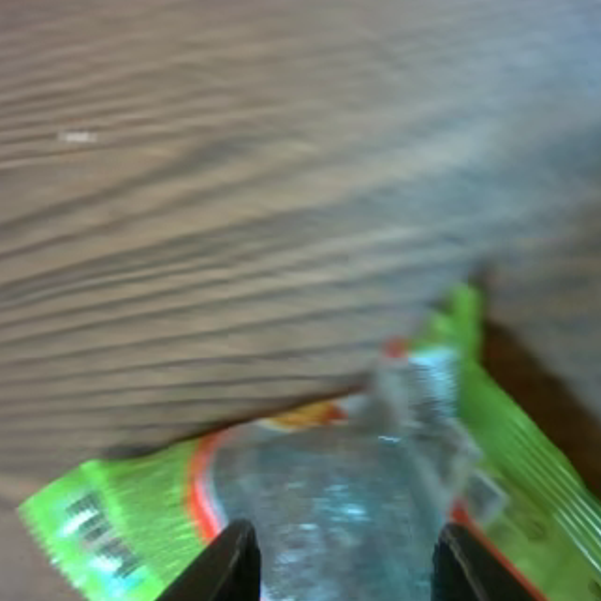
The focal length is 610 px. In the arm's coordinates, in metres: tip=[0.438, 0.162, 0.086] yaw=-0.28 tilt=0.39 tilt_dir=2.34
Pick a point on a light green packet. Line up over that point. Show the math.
Light green packet: pixel (592, 571)
Where the gripper would land: (439, 396)
Gap right in the picture ≈ 0.042 m
Gap up in the picture ≈ -0.038 m
Picture right, in the arm's axes = (cos(yaw), sin(yaw)) = (cos(-0.28), sin(-0.28)) = (0.961, -0.276)
Picture up, in the arm's axes = (-sin(yaw), cos(yaw)) = (0.276, 0.961)
Move = gap right × picture right + gap up × picture up = 0.042 × (0.961, -0.276) + (-0.038) × (0.276, 0.961) = (0.030, -0.048) m
Goal = tip + move = (0.438, 0.162) + (0.030, -0.048) = (0.468, 0.114) m
Distance to move = √(0.030² + (-0.048)²) = 0.057 m
Lined up before the move (within 0.02 m)? 0.057 ≥ 0.02, so no
